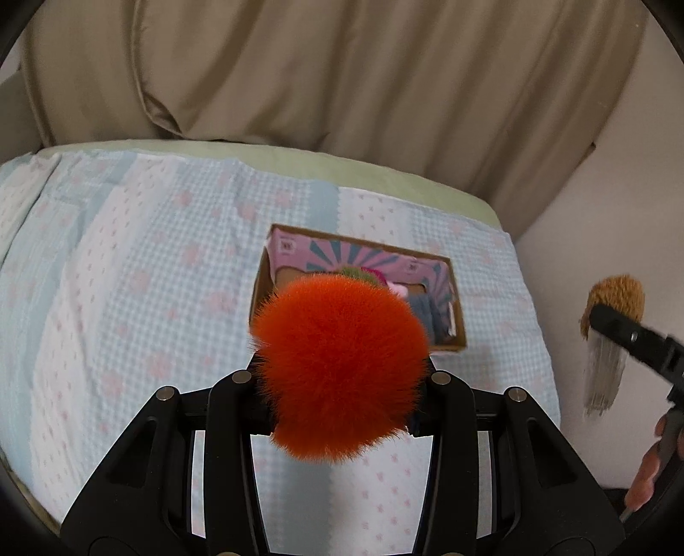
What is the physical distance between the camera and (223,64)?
46.3cm

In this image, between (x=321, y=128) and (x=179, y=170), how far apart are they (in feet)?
1.376

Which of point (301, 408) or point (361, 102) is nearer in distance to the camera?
point (301, 408)

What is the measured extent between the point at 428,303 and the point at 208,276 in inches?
14.75

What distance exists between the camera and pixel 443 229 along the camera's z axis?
2.097 ft

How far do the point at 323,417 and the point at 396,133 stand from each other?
78.3 centimetres

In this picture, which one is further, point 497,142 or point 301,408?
point 497,142

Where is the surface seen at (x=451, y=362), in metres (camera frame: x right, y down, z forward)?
(0.208, 0.187, 0.446)

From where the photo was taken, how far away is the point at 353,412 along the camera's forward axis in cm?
6.6

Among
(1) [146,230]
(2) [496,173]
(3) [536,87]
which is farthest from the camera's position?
(2) [496,173]

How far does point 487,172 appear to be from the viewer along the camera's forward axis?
2.640 feet

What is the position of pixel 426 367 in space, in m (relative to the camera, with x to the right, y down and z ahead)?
(0.028, 0.035, 0.081)

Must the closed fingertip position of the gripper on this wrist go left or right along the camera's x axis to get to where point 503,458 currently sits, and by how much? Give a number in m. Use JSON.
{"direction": "right", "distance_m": 0.046}

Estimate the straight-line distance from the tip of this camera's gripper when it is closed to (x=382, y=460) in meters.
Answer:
0.345

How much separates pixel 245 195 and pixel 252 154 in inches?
6.94

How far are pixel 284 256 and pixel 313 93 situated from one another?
0.455 m

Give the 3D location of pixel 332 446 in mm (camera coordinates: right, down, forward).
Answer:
(-3, 54, 64)

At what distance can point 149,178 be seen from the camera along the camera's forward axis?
50.2cm

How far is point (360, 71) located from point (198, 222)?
1.768 ft

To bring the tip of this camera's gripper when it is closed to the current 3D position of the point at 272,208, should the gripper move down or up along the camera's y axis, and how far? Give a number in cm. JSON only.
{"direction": "up", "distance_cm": 15.0}

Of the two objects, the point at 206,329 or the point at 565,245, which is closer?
the point at 206,329

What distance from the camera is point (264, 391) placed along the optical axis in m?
0.074

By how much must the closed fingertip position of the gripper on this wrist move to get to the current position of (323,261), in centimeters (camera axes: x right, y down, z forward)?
(-3.2, -3.8, 32.6)

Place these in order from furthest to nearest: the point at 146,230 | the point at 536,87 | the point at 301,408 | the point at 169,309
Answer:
1. the point at 536,87
2. the point at 146,230
3. the point at 169,309
4. the point at 301,408

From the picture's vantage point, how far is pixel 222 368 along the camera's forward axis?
0.351 meters

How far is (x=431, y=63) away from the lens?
20.12 inches

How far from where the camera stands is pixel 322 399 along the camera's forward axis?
6.7 cm
